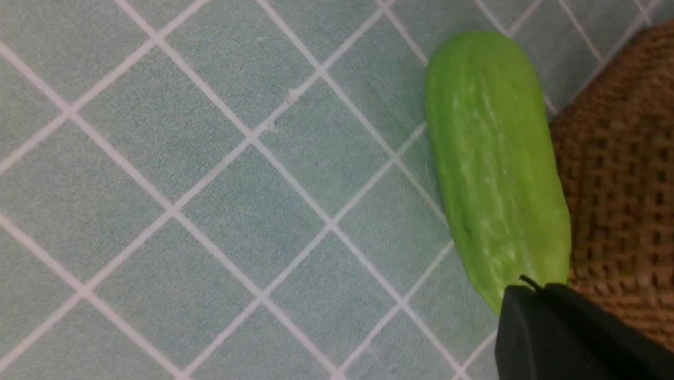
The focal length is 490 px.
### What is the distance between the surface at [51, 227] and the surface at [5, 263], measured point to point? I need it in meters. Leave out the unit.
0.018

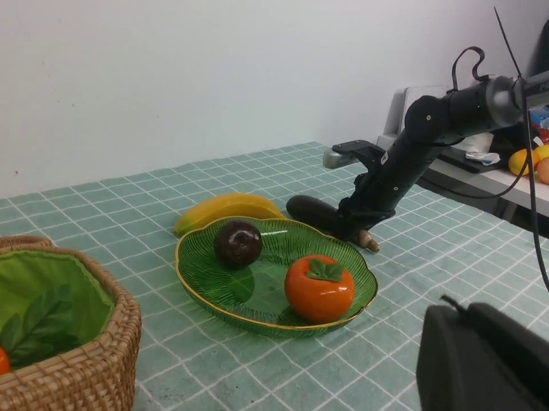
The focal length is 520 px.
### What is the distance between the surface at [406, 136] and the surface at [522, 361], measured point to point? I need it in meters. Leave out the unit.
0.561

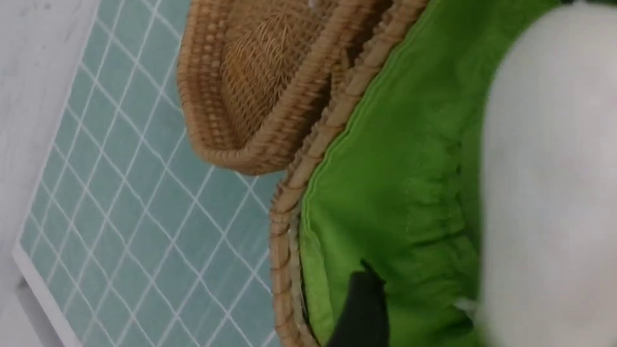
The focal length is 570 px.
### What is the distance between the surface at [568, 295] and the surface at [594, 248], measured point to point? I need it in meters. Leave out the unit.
0.011

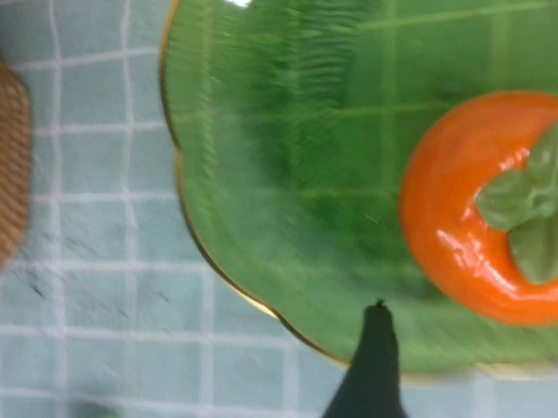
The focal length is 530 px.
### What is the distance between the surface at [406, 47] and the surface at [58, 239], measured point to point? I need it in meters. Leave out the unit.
0.228

